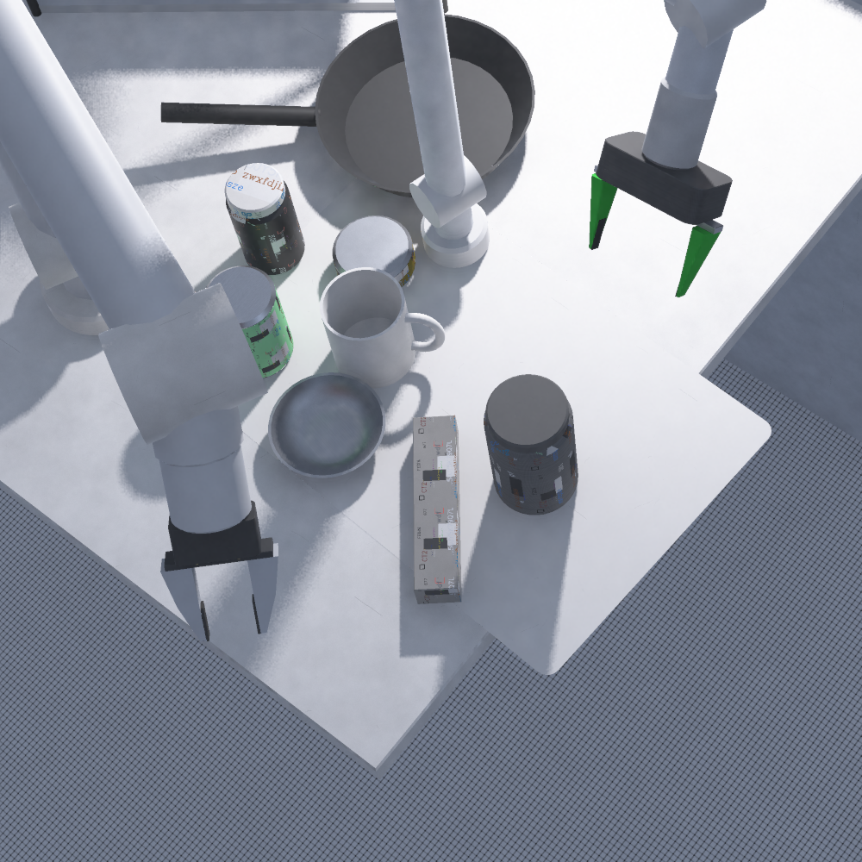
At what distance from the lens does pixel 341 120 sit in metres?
2.074

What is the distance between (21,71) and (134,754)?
152.7 centimetres

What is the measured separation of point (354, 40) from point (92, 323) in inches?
17.09

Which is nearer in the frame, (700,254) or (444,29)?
(700,254)

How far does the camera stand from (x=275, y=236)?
193.5cm

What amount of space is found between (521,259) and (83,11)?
24.82 inches

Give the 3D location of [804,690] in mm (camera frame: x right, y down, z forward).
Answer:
(540, 375, 2711)

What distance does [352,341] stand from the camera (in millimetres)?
1842

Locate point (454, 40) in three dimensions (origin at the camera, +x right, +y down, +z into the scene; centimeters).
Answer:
(2.6, -43.6, 209.3)

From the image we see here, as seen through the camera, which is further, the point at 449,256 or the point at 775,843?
the point at 775,843

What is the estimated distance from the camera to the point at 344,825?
8.835 feet

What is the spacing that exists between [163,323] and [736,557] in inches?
62.29

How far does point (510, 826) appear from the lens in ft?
8.748

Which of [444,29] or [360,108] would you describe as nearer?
[444,29]

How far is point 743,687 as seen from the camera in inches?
107.21

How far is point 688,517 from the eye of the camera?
71.70 inches

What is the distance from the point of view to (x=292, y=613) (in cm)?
182.0
